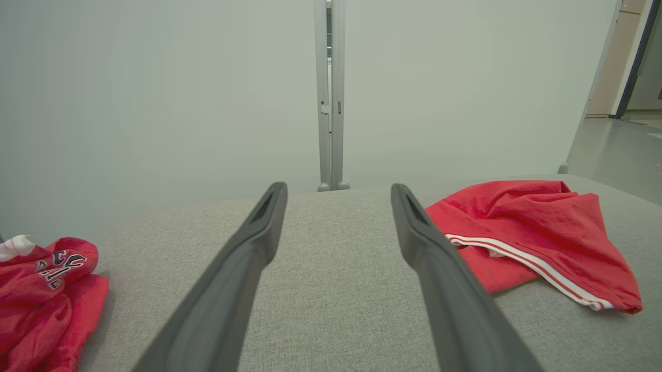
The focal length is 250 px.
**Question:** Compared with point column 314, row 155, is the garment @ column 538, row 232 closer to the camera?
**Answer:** Yes

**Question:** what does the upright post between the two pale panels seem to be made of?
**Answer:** it looks like it's made of metal.

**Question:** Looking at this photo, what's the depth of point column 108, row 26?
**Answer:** ~56.5 cm

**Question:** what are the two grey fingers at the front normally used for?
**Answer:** they're for gripping and picking things up.

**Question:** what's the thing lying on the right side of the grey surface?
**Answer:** it's a crumpled piece of red clothing with white stripes.

